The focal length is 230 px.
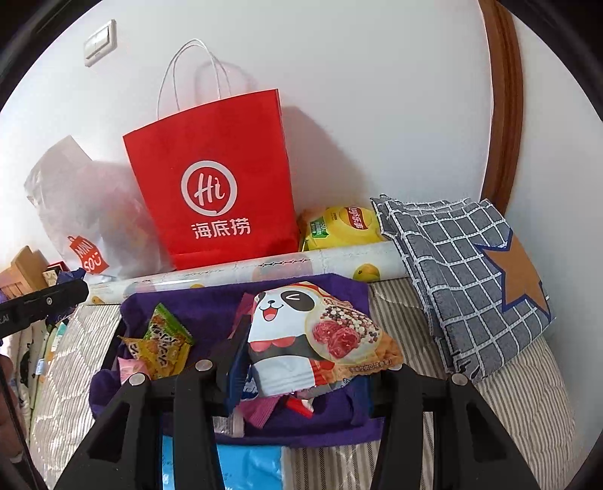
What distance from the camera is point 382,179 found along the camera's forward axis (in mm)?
411

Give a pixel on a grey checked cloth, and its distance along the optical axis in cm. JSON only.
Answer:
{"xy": [464, 264], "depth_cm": 28.4}

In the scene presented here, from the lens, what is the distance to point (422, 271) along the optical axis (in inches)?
9.99

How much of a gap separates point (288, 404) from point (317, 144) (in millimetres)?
387

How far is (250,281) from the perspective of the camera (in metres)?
0.31

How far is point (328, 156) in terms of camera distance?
382 millimetres

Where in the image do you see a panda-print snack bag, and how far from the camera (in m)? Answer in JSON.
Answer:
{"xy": [313, 339], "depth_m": 0.080}

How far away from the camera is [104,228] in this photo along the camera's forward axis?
0.28 metres

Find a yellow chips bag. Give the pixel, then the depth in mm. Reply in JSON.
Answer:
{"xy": [343, 226], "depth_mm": 381}

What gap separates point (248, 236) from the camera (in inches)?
13.40

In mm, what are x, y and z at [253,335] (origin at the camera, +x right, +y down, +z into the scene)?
(-18, 30, 89)

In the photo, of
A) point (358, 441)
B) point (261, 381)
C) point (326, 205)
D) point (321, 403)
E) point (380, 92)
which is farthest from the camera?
point (326, 205)

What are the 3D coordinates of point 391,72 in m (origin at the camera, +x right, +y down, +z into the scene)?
(0.162, -0.327, 0.274)

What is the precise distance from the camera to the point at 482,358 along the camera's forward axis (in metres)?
0.18

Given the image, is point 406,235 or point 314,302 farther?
point 406,235

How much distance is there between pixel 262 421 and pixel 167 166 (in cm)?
33.2

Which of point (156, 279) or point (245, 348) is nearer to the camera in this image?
point (245, 348)

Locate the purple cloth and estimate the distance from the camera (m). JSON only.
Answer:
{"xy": [211, 302], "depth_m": 0.316}

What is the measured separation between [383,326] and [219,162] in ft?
0.98

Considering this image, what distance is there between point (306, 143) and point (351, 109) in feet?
0.33

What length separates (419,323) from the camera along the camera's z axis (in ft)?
0.89
